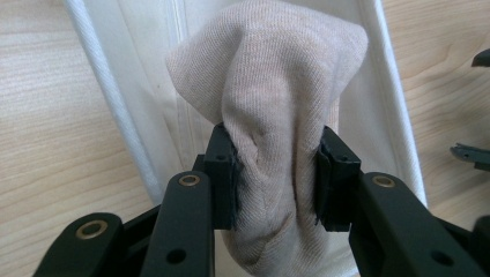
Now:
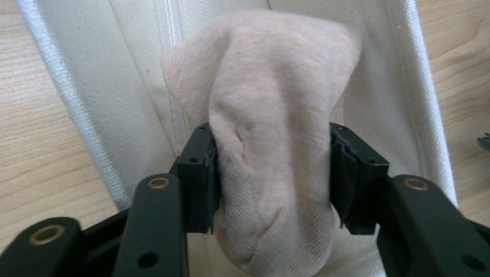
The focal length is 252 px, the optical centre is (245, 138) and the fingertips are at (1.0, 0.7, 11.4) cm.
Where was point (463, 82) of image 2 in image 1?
[436, 98]
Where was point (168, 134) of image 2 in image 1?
[176, 143]
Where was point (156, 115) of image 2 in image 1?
[166, 126]
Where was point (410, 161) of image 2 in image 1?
[389, 168]
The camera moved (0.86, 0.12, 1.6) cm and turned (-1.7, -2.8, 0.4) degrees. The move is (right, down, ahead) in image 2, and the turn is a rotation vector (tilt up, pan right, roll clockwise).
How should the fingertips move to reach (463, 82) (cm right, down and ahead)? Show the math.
Same point in image 1: (436, 98)
Lens distortion: small
Without the rotation = (436, 98) rotated by (1.7, 2.8, -0.4) degrees = (457, 87)
Disparity in x = 457 - 463 = -6 px, too small to triangulate
Estimated depth ≈ 22.8 cm
Right of the camera ≈ 20.0 cm
Down from the camera ≈ -5.2 cm
Offset = (right, down, depth) - fingertips = (20.0, -5.2, 22.8) - (1.0, 0.7, 11.4) = (19.0, -5.9, 11.4) cm
Would the fingertips close on that exact spot? no
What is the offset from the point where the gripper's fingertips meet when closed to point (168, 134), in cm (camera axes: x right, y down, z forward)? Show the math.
Same point in image 1: (176, 143)
Lens distortion: small
Without the rotation = (176, 143) rotated by (1.7, 2.8, -0.4) degrees = (189, 136)
Disparity in x = 189 - 168 = 21 px
Pixels from centre = 189 - 245 = -56 px
Depth = (focal length × move right - pixels from centre × move ahead) / disparity = (252 × 0.86 - (-56) × 1.6) / 21 = (216.72 - (-89.6)) / 21 = 306.32 / 21 = 14.6 cm
Right of the camera = (x - centre x) × depth / focal length = (168 - 245) × 14.6 / 252 = -4.5 cm
Down from the camera = (y - centre y) × depth / focal length = (134 - 138) × 14.6 / 252 = -0.2 cm
Offset = (right, down, depth) - fingertips = (-4.5, -0.2, 14.6) - (1.0, 0.7, 11.4) = (-5.5, -0.9, 3.2) cm
Would the fingertips close on that exact spot? no
